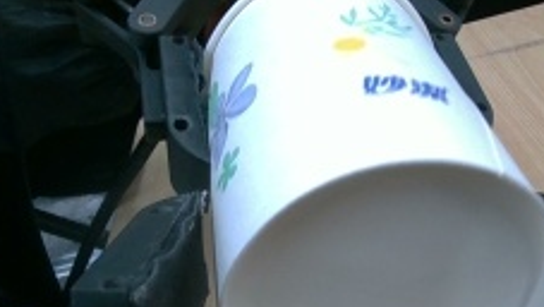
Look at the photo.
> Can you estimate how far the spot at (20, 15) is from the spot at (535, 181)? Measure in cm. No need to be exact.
Approx. 30 centimeters.
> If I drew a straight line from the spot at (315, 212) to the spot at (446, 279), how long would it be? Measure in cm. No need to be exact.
Approx. 3 centimeters.
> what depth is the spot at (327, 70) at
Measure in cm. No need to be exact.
Approx. 9 centimeters.
